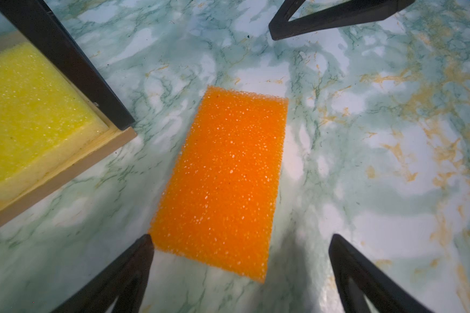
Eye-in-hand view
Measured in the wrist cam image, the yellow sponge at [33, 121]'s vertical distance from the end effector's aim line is 0.04 meters up.
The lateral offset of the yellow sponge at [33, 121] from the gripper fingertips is 0.13 meters left.
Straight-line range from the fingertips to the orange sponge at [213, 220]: 0.02 meters.
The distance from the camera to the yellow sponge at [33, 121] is 0.12 meters.
